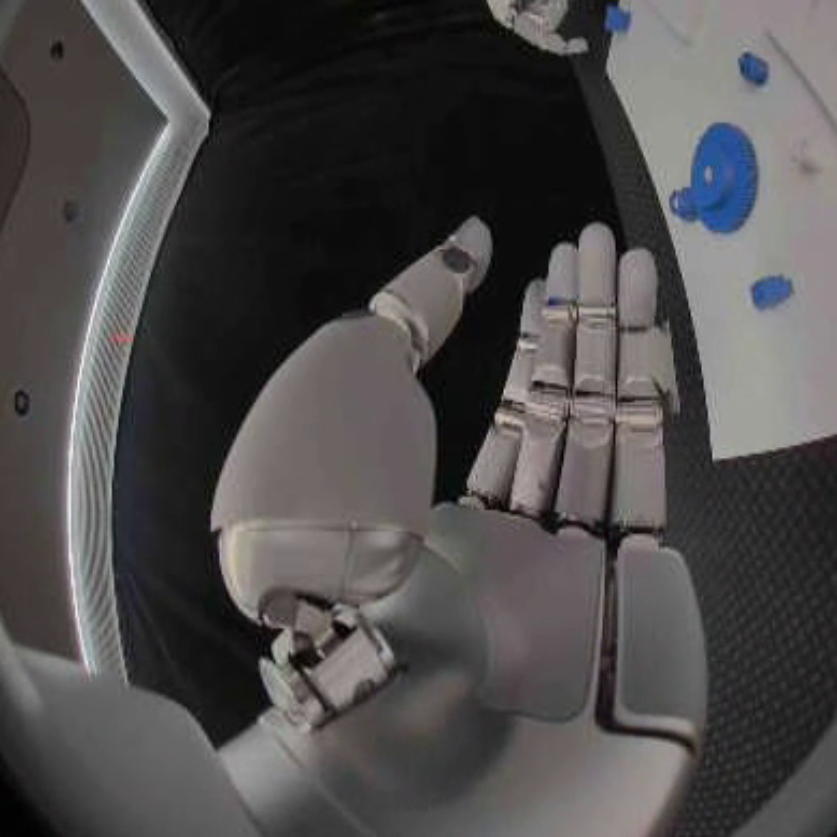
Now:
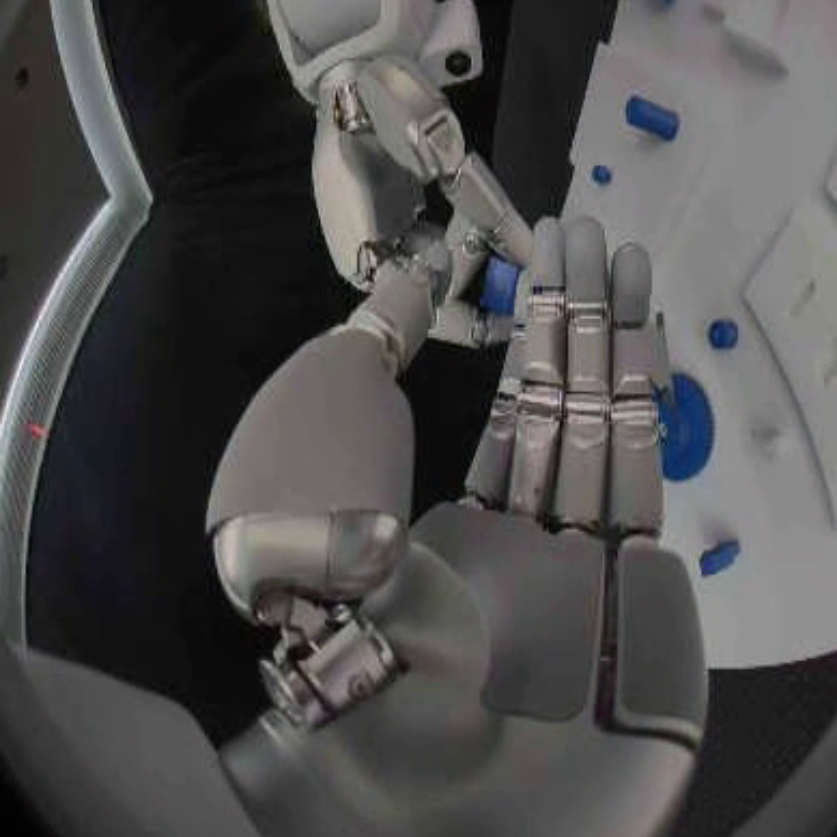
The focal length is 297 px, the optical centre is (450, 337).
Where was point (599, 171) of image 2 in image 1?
out of view
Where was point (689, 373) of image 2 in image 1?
[727, 119]
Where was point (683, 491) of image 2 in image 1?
[737, 244]
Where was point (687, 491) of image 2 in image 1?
[741, 242]
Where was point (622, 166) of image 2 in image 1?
out of view
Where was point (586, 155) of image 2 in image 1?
out of view
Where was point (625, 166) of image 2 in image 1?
out of view
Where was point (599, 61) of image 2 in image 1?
out of view
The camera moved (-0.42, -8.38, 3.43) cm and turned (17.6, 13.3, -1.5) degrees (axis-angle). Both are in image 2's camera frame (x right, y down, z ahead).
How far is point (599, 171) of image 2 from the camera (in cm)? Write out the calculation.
Same point in image 1: out of view, so can't triangulate
Depth by eye ≈ 22.1 cm
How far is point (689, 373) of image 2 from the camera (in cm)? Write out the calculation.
Same point in image 1: (727, 119)
Lens distortion: too large to triangulate
Depth by eye ≈ 16.5 cm
